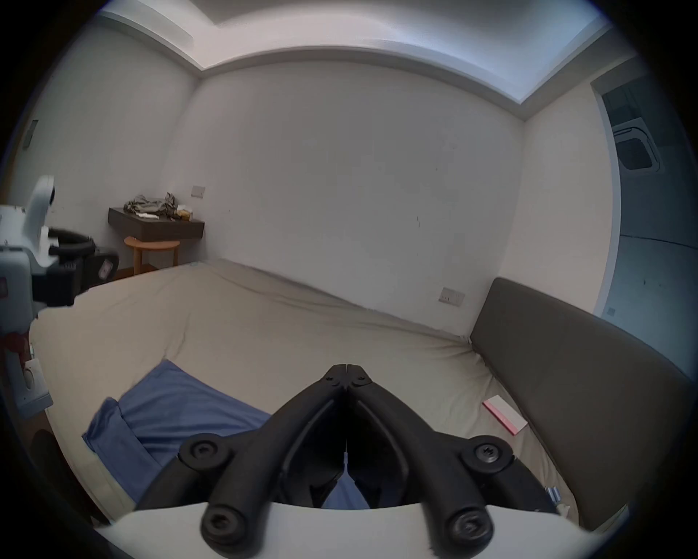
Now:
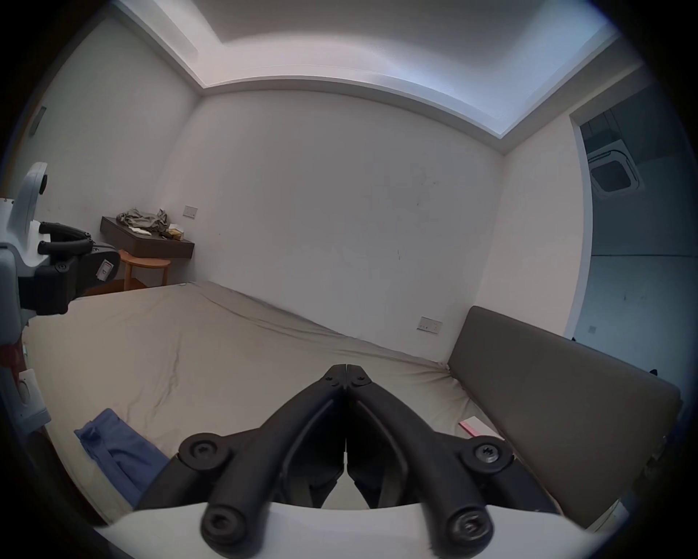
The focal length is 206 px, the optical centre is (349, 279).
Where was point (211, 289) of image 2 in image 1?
[224, 267]
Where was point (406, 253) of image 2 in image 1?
[426, 220]
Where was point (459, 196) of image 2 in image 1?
[480, 161]
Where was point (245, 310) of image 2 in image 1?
[259, 285]
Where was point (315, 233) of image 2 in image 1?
[328, 202]
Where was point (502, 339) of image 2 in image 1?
[528, 313]
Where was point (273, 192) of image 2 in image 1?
[282, 162]
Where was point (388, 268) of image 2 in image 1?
[407, 236]
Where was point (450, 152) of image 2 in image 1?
[468, 115]
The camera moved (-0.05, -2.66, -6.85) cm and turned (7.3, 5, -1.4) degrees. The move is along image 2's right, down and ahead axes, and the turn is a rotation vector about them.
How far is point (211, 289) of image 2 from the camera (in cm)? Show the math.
In image 1: (224, 267)
Lens distortion: too large to triangulate
Depth: about 127.8 cm
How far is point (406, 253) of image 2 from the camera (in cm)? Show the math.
In image 1: (426, 220)
Lens distortion: small
With the camera's turn undone = (426, 220) rotated by (-7.3, -5, 1.4) degrees = (405, 250)
Parallax in y = 250 - 253 = -3 px, too small to triangulate
Depth: about 138.7 cm
